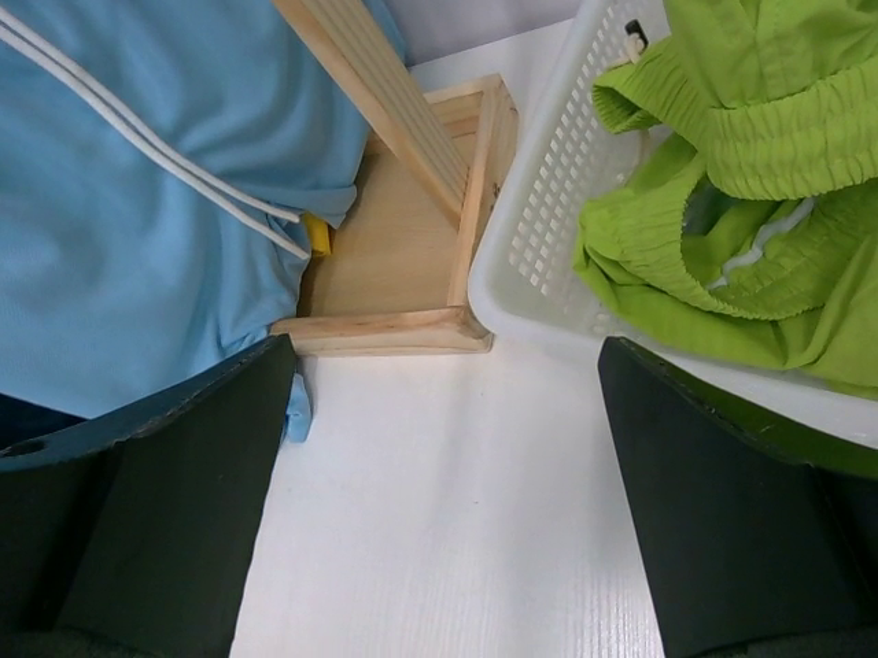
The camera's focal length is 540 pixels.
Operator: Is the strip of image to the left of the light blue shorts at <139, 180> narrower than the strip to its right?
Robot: yes
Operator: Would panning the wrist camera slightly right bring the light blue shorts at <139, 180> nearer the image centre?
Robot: no
